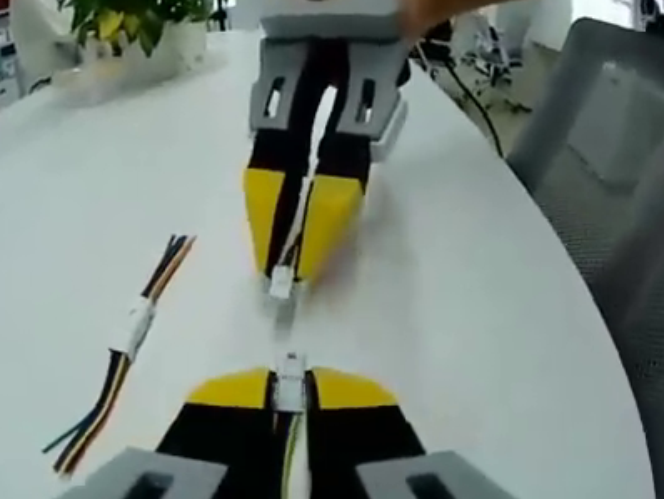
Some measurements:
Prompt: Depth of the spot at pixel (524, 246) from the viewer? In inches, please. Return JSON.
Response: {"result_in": 8.4}

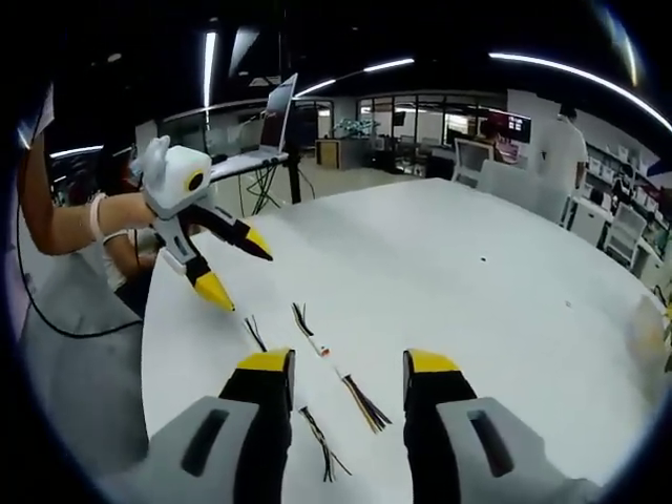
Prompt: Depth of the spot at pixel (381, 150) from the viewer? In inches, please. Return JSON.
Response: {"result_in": 184.7}

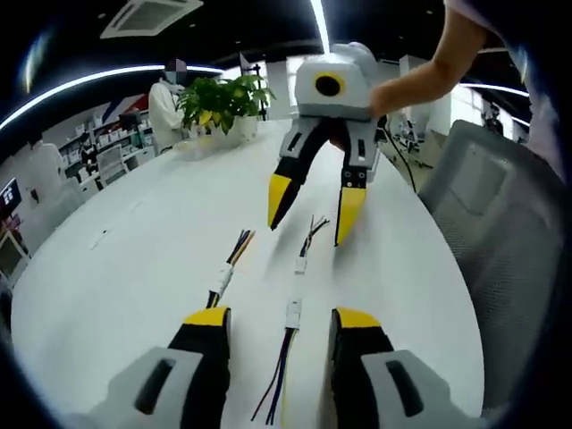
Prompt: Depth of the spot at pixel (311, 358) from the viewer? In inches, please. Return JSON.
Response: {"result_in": 4.1}

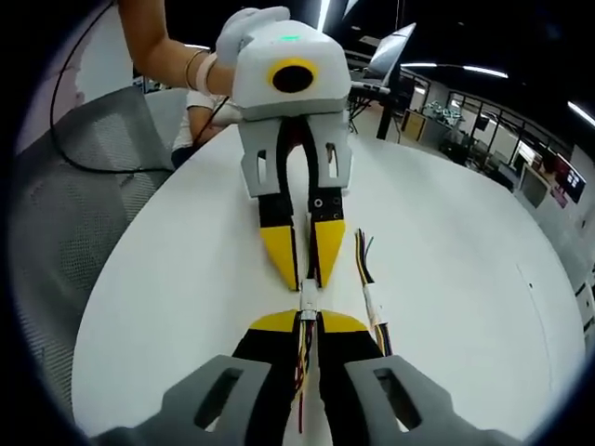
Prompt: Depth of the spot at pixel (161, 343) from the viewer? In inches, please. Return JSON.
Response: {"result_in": 3.5}

